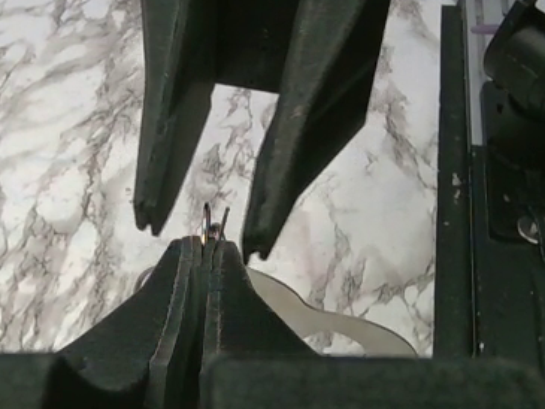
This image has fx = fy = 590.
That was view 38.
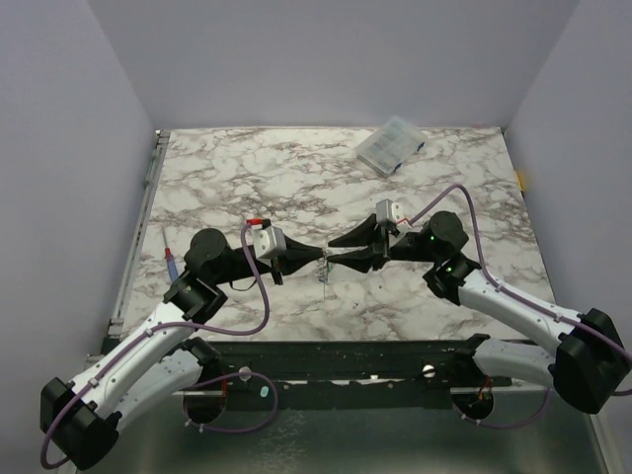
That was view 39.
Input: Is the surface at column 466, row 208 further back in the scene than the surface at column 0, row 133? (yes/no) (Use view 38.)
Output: no
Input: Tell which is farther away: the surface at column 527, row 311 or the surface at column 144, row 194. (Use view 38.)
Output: the surface at column 527, row 311
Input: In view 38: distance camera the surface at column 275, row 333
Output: ~9cm
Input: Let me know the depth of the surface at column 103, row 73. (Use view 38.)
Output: ~65cm
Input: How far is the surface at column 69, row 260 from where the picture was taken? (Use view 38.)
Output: ~48cm
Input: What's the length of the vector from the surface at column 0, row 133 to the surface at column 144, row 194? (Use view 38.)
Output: ~50cm
